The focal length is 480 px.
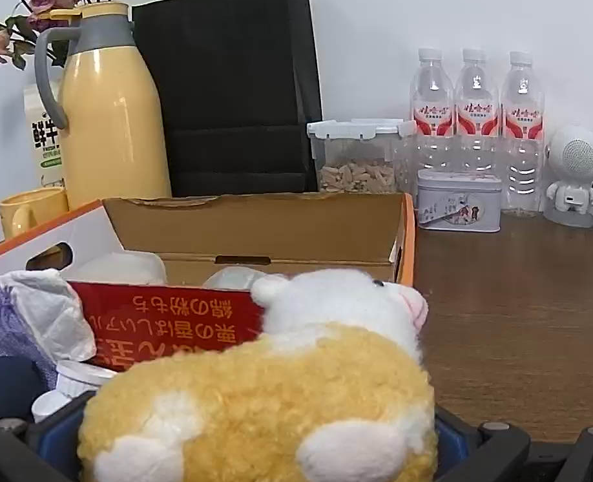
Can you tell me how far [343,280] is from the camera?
0.519 feet

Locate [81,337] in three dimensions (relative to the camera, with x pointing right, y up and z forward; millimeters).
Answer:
(-127, -56, 260)

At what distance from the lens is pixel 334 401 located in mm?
93

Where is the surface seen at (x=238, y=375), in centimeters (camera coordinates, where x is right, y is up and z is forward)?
(-1.2, -2.8, 9.8)

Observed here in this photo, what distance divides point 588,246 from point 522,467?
51.7 centimetres

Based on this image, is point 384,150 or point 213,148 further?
point 213,148

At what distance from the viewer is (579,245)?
0.497m

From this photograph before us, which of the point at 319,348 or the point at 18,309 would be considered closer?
the point at 319,348

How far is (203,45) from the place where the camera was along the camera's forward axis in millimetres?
612

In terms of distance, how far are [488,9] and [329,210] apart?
0.409 meters

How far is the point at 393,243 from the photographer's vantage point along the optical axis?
44.5 cm

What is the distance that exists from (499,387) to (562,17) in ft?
1.851

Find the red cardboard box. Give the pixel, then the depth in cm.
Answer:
(176, 328), 25.5 cm

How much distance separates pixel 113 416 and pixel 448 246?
1.530ft

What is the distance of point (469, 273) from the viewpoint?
432 mm

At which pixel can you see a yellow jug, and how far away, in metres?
(111, 128), 0.533 metres

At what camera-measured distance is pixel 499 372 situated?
0.898 feet

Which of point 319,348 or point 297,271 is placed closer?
point 319,348

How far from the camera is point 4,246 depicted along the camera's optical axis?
355 millimetres
